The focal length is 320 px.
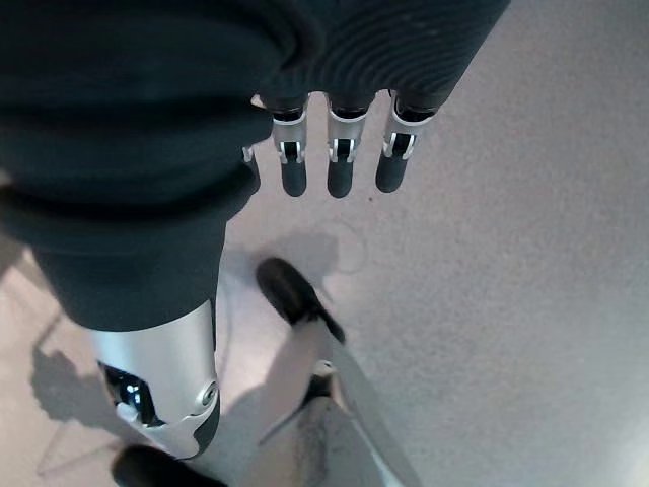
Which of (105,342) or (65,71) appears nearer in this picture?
(65,71)

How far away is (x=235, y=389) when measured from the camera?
21.63 inches

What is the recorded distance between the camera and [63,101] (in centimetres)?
5.0

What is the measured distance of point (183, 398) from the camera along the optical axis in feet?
0.386

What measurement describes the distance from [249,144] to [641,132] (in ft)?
2.691

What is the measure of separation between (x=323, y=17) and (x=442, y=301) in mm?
550

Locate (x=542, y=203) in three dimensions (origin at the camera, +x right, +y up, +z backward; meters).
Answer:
(0.407, 0.096, -0.564)

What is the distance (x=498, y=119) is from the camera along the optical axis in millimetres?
576

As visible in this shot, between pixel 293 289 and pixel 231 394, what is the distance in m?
0.211

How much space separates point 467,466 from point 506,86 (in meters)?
0.661

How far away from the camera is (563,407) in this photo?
1.761 ft

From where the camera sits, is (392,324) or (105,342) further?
(392,324)

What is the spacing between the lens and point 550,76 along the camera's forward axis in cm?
58.3

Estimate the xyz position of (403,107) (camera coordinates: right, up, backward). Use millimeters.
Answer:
(36, 58, -124)

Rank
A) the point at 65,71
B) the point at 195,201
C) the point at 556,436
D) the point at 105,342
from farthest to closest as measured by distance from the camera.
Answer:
1. the point at 556,436
2. the point at 105,342
3. the point at 195,201
4. the point at 65,71

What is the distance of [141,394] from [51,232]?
7.0 centimetres

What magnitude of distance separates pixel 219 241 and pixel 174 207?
0.021 m

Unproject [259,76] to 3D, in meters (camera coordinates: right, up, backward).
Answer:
(-0.010, 0.036, -0.064)

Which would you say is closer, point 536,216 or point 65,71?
point 65,71

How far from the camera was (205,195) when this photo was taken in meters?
0.070

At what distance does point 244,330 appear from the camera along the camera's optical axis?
55.5cm

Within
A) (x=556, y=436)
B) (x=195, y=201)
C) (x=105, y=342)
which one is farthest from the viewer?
(x=556, y=436)

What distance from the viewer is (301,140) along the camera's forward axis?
0.164 meters
